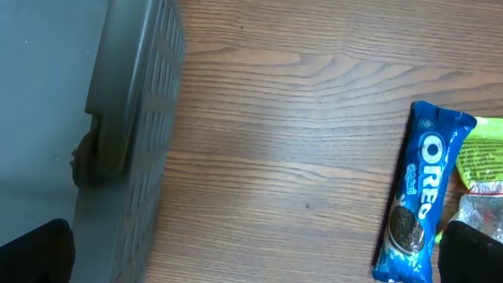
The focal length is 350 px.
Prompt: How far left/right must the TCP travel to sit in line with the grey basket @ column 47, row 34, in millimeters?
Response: 227 millimetres left

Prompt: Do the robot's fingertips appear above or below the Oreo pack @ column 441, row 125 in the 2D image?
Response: Below

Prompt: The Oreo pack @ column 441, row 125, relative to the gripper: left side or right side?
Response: Right

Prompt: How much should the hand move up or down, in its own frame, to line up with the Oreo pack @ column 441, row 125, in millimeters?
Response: 97 millimetres down

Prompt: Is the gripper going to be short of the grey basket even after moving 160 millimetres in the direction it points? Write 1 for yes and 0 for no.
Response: 1

